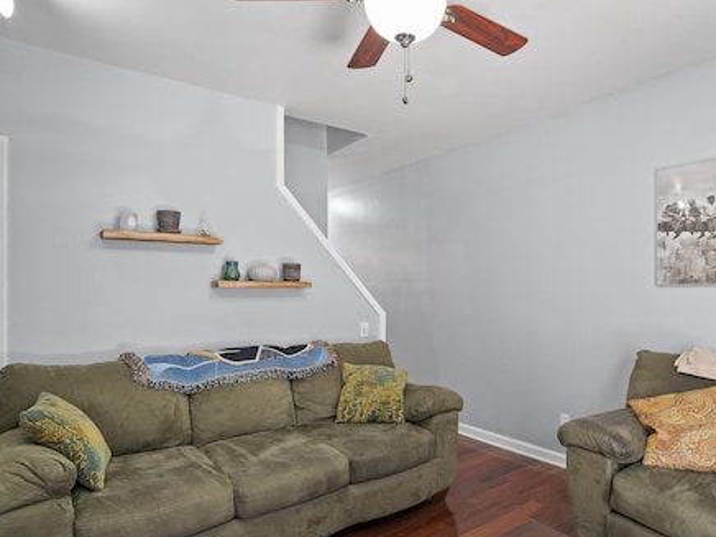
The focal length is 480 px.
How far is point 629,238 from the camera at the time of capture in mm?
3112

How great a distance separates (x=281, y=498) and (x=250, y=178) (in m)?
2.22

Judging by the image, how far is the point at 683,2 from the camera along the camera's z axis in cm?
220

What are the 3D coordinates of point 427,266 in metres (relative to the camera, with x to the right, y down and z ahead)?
(0.72, -0.01, 4.83)

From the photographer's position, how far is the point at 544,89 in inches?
126

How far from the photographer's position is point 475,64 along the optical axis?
113 inches

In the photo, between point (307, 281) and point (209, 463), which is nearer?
point (209, 463)

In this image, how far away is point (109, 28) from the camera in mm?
2705

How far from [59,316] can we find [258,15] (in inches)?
78.6

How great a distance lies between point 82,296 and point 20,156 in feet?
2.70

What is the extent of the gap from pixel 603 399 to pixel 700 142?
5.84ft

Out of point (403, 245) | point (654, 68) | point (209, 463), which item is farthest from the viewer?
point (403, 245)

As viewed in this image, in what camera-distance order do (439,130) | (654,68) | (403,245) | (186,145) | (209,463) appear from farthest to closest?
(403,245) > (439,130) > (186,145) > (654,68) > (209,463)

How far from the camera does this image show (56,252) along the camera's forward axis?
2963 millimetres

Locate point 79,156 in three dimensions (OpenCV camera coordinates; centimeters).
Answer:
(-162, -65, 306)

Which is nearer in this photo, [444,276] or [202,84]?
[202,84]

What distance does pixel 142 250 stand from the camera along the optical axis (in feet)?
10.5

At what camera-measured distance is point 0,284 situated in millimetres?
2797

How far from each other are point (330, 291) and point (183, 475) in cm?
190

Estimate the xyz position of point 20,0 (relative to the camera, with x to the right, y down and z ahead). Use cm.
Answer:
(-155, -124, 250)

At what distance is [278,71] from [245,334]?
1.76m

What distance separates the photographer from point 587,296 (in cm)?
335

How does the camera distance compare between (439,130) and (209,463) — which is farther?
(439,130)
